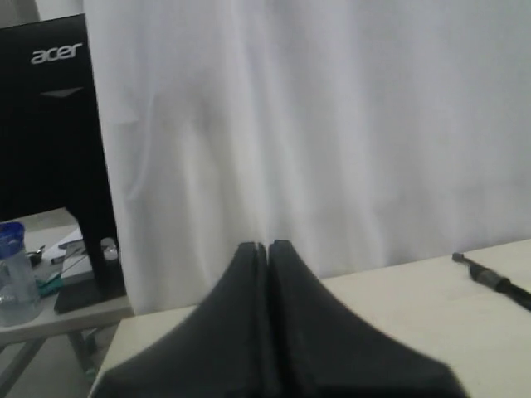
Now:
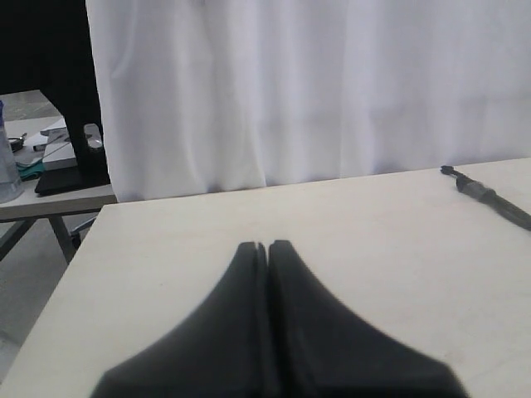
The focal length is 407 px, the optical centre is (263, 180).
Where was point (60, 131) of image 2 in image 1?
[78, 244]
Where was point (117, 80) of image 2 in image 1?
[132, 199]
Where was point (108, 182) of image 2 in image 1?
[124, 294]
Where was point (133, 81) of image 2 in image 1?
[148, 199]
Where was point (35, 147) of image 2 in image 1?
[53, 260]
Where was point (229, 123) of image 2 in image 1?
[239, 229]
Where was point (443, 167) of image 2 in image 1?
[454, 255]
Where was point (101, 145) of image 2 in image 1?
[117, 257]
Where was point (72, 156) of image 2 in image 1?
[89, 269]
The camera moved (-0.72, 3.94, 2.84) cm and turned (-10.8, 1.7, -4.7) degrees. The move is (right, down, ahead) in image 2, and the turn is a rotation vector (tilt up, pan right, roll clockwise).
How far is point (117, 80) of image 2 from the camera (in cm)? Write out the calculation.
Match in image 1: (132, 199)
Lens distortion: small
With the camera's turn undone = (132, 199) rotated by (10.8, -1.7, 4.7) degrees = (119, 110)
Disparity in y = 110 - 80 = 30 px
Pixels from centre = 110 - 180 = -70 px
Depth = (focal length * move down - pixels from centre * move ahead) / disparity = (407 * 3.94 - (-70) * 2.84) / 30 = (1603.58 - (-198.8)) / 30 = 1802.38 / 30 = 60.1 cm
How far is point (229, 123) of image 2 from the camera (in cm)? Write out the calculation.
Match in image 1: (239, 229)
Lens distortion: small
With the camera's turn undone = (239, 229) rotated by (10.8, -1.7, 4.7) degrees = (226, 149)
Disparity in y = 149 - 123 = 26 px
Pixels from centre = 149 - 180 = -31 px
Depth = (focal length * move down - pixels from centre * move ahead) / disparity = (407 * 3.94 - (-31) * 2.84) / 26 = (1603.58 - (-88.04)) / 26 = 1691.62 / 26 = 65.1 cm
